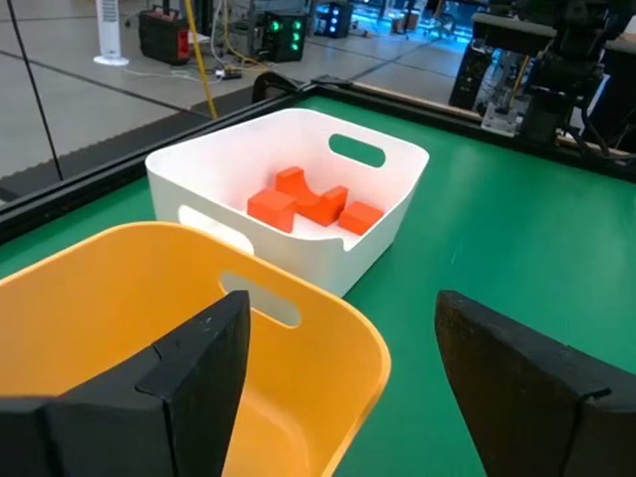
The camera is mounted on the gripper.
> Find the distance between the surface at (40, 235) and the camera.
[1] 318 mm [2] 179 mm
[1]
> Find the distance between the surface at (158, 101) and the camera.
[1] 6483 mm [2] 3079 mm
[2]
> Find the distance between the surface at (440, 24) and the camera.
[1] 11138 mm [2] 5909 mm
[2]
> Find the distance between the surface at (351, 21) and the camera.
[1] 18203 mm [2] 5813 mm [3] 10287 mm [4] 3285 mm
[2]
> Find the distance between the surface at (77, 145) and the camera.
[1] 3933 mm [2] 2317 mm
[2]
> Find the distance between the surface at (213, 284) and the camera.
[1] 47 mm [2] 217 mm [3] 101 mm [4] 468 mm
[2]
